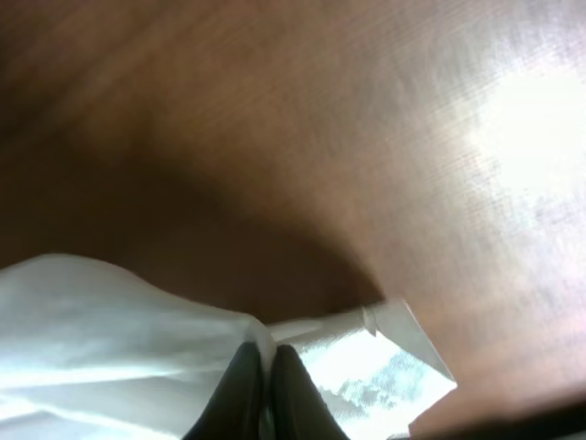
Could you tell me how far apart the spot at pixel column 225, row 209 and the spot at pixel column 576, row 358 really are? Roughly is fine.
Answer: 23 centimeters.
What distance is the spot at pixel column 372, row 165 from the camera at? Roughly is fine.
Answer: 16 centimeters.
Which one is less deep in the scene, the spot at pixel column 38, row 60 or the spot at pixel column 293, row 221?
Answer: The spot at pixel column 38, row 60.
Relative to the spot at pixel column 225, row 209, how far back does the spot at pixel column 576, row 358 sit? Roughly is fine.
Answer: 8 centimeters.
